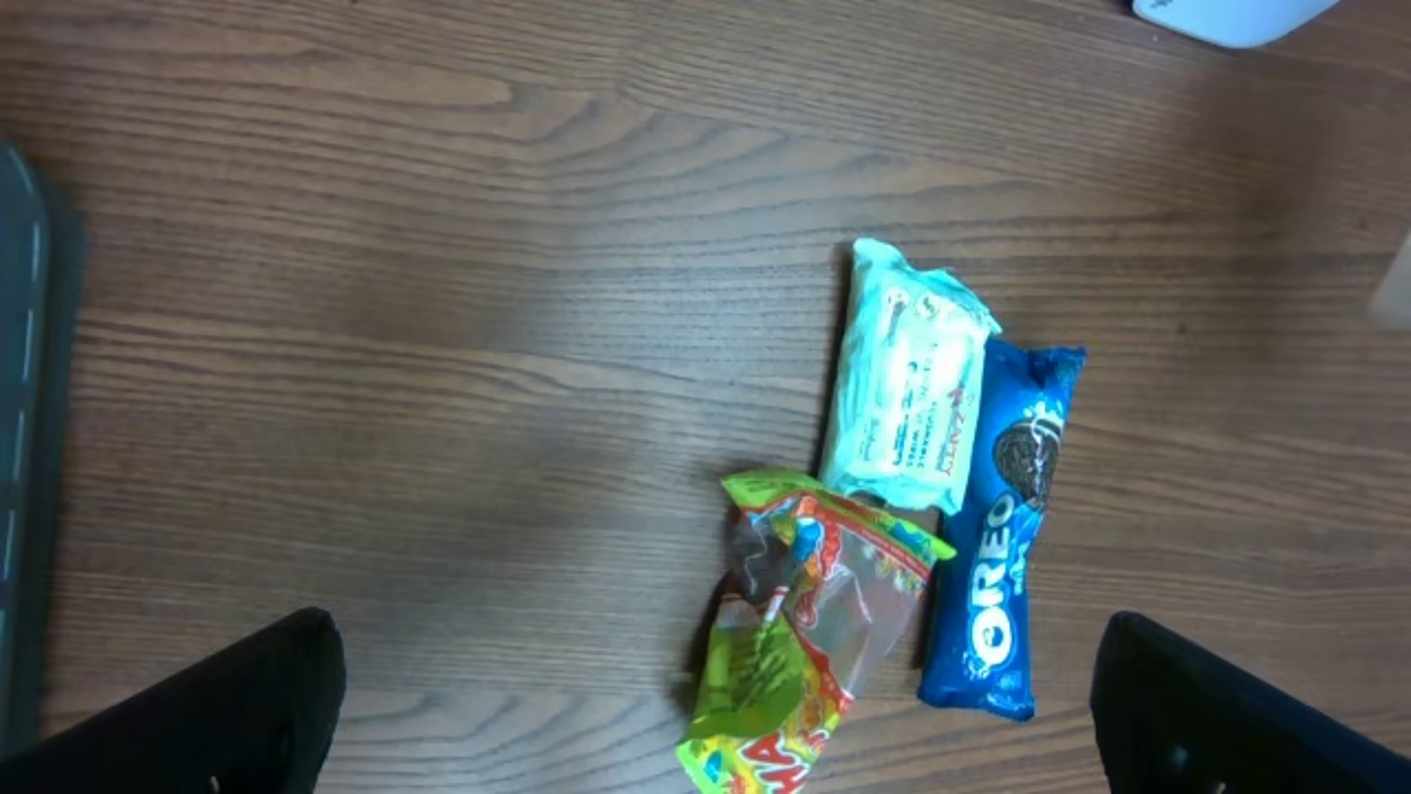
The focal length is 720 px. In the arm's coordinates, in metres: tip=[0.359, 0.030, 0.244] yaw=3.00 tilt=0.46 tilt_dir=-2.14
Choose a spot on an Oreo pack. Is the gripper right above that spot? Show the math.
Oreo pack: pixel (1004, 541)
Going straight down, the gripper lands at: (597, 448)
Error right in the image ~ 0.194 m
Error up in the image ~ -0.043 m
Image right, in the arm's axes = (cos(yaw), sin(yaw)) = (cos(3.00), sin(3.00)) = (-0.990, 0.141)
Image up, in the arm's axes = (-sin(yaw), cos(yaw)) = (-0.141, -0.990)
Move = error right * image right + error up * image up = 0.194 * (-0.990, 0.141) + (-0.043) * (-0.141, -0.990) = (-0.186, 0.070) m
New position = tip + move = (0.359, 0.030) + (-0.186, 0.070) = (0.173, 0.100) m
Length of the move = sqrt((-0.186)**2 + 0.070**2) = 0.199 m
Lined up (within 0.02 m)? 0.199 >= 0.02, so no
